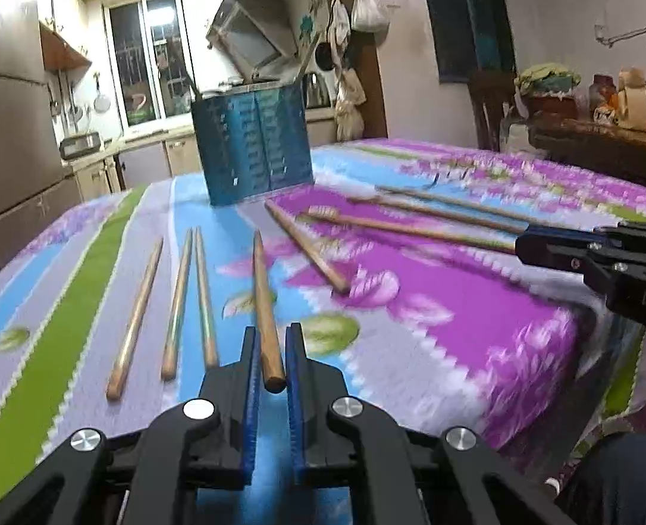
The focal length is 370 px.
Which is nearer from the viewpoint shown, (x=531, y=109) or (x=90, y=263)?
(x=90, y=263)

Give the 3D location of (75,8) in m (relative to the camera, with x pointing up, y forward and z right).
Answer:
(2.014, 1.849, -1.855)

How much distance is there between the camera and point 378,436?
0.071 meters

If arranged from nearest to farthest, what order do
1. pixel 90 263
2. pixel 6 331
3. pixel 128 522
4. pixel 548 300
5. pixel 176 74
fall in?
pixel 128 522 → pixel 548 300 → pixel 6 331 → pixel 90 263 → pixel 176 74

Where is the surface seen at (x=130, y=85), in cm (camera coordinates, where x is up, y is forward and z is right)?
(166.6, 278.9, -175.2)

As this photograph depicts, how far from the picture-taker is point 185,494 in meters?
0.055

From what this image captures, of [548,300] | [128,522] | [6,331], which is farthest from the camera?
[6,331]

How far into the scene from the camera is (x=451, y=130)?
1.669 metres

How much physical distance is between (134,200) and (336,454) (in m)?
0.626

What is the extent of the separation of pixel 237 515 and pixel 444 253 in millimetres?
201

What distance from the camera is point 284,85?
41.3cm

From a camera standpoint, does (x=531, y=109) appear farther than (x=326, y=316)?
Yes

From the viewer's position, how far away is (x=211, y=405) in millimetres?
79

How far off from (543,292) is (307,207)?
25.7 centimetres

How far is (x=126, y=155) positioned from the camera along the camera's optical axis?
256.3cm

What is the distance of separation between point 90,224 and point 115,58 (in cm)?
320.9

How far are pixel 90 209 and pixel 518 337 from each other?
2.287 feet

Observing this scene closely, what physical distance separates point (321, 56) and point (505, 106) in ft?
3.502

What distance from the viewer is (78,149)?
2381 mm

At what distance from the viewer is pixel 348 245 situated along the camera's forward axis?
0.272m

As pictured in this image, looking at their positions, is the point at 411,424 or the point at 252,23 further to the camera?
the point at 252,23

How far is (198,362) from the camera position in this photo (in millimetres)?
163

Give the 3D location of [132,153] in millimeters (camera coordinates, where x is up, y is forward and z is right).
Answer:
(886, 2578, -1514)
